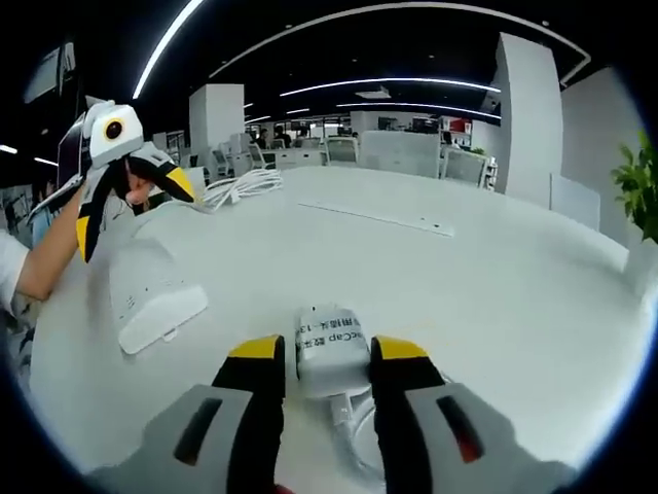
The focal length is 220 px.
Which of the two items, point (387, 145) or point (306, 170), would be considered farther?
point (387, 145)

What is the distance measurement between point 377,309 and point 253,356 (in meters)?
0.109

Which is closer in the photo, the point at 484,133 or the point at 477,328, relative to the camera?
the point at 477,328

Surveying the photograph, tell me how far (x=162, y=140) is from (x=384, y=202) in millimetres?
6407

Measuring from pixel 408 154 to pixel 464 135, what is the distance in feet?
14.000

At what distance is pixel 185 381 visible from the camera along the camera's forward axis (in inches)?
3.82

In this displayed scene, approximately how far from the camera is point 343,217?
351 millimetres

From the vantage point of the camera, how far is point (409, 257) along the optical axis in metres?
0.232

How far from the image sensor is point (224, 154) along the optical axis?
3.516 m

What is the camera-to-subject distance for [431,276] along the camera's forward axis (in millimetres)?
199

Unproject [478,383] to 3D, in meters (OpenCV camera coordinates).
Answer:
(0.095, 0.087, 0.091)

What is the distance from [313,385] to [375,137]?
1232 millimetres

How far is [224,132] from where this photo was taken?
3744 millimetres

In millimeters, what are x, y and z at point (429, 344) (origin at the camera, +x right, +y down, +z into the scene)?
(70, 69, 128)

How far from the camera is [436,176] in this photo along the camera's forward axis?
3.141 feet

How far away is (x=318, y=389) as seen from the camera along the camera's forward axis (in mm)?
82

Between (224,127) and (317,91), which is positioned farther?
(317,91)
